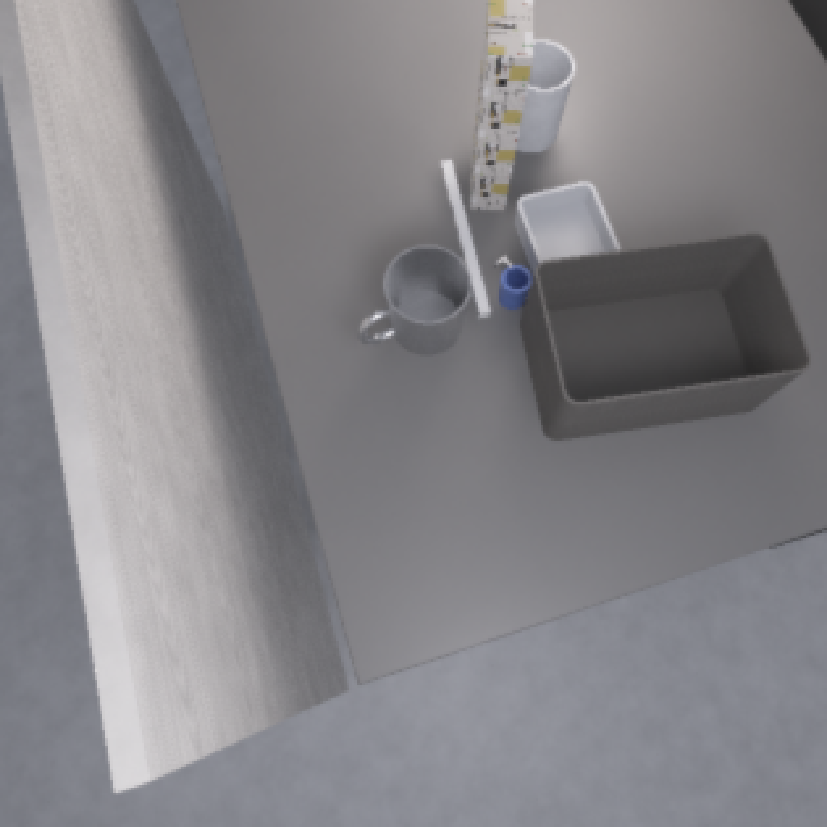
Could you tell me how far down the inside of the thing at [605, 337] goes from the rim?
0.125 meters.
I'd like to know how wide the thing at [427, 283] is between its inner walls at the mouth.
0.090 meters.
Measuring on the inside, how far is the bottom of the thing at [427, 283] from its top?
0.095 meters.
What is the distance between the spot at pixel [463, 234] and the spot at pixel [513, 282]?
0.089 meters.
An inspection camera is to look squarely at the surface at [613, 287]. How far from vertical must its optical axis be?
90°.
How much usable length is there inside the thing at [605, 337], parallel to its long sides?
0.251 meters.
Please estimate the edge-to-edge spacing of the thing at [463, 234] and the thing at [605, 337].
0.037 meters.
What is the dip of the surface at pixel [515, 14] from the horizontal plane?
0°.
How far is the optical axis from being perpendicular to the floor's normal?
72°.
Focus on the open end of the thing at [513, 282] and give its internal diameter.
0.028 meters.
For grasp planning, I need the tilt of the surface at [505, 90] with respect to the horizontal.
90°.
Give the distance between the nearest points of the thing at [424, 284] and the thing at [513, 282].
0.045 meters.
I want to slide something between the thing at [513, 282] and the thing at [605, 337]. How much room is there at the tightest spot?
0.010 meters.
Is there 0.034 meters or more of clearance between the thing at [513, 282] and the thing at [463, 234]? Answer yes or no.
No.
